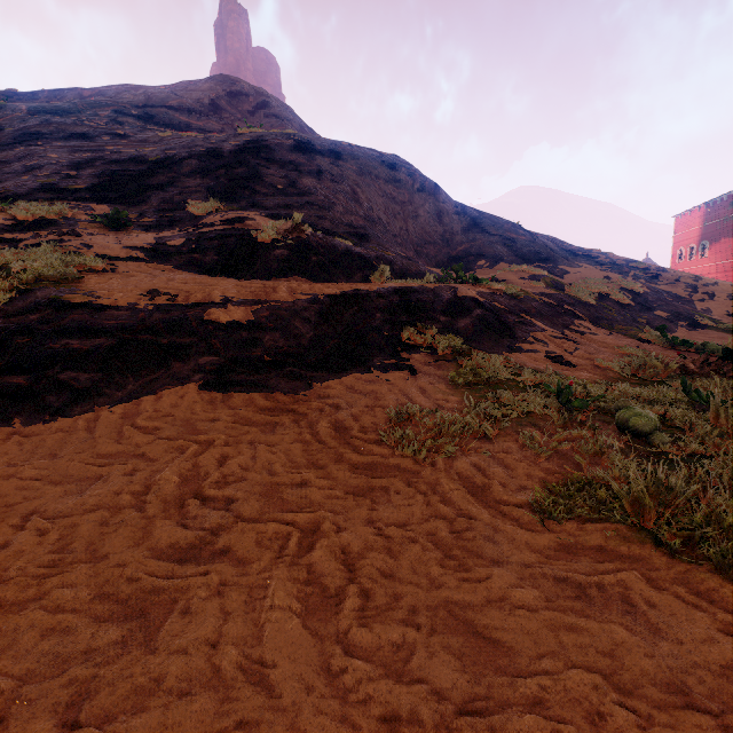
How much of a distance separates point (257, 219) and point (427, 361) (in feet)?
21.6

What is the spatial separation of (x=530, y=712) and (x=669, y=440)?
313 cm

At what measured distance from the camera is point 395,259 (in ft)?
36.6

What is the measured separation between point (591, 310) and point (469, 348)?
7143mm

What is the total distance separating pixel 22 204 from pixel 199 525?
10350mm

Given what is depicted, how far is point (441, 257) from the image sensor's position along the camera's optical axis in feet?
58.5

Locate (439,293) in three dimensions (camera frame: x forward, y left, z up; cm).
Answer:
(725, -144, 144)

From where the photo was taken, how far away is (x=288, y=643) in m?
1.40

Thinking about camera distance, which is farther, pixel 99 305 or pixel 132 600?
pixel 99 305

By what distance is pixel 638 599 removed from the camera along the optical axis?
5.23 feet

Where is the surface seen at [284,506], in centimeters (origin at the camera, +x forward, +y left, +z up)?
(231, 52, -89)

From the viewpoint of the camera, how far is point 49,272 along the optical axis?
4801 millimetres

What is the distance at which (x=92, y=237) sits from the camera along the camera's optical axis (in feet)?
25.1

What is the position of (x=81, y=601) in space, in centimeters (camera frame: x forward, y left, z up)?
(157, 122, -101)

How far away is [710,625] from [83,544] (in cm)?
287

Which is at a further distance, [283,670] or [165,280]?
[165,280]

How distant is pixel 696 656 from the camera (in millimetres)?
1316

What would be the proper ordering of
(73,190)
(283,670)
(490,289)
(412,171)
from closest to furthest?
1. (283,670)
2. (490,289)
3. (73,190)
4. (412,171)

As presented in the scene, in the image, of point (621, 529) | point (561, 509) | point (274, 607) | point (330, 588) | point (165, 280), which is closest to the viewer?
point (274, 607)

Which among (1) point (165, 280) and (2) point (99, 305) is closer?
(2) point (99, 305)

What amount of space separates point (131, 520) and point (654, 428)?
4.21 meters

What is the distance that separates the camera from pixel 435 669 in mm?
1298

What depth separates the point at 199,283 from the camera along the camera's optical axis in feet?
20.0
